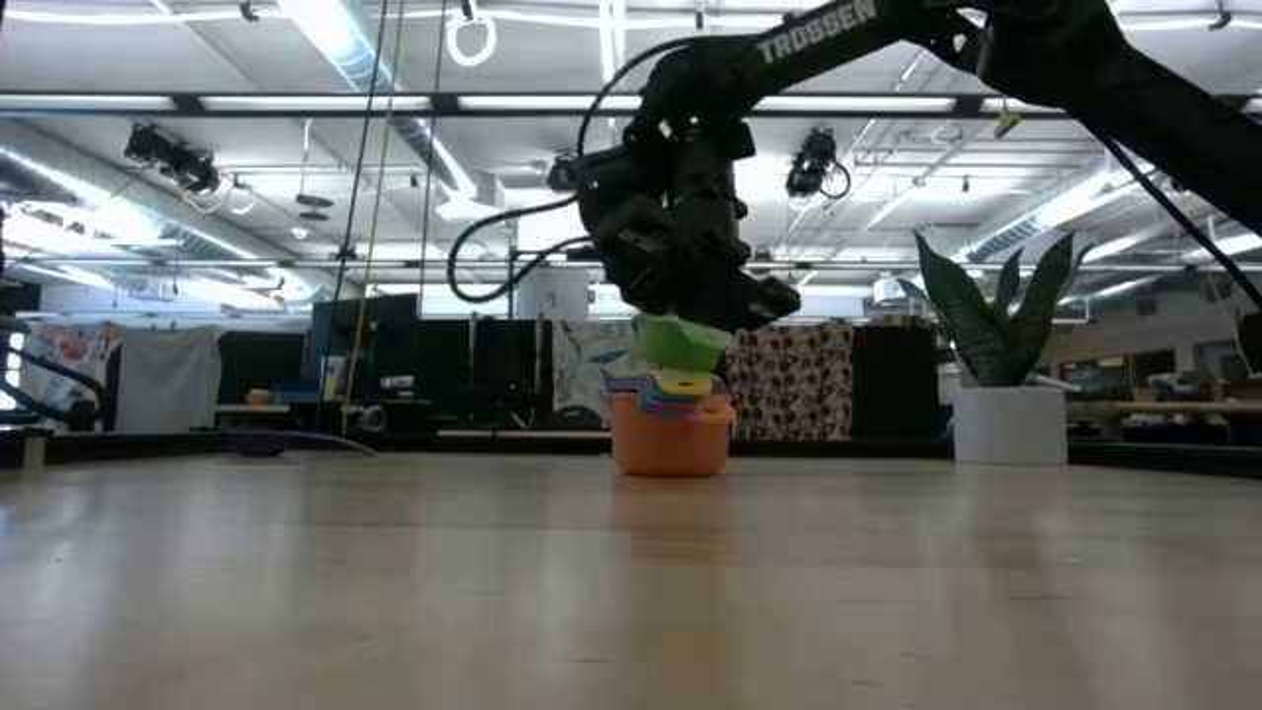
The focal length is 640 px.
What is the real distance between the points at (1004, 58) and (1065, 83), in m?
0.04
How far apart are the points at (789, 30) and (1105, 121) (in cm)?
23.2
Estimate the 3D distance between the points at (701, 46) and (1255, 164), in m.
0.37
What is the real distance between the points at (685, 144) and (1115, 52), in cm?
29.3
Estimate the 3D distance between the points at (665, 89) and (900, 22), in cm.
18.3
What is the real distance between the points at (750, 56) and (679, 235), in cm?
16.4
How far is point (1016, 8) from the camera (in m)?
0.43
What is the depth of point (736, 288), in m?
0.47
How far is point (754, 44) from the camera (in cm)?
51.4
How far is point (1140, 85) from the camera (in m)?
0.42
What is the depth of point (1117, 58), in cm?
42.5
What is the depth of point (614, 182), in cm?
53.3
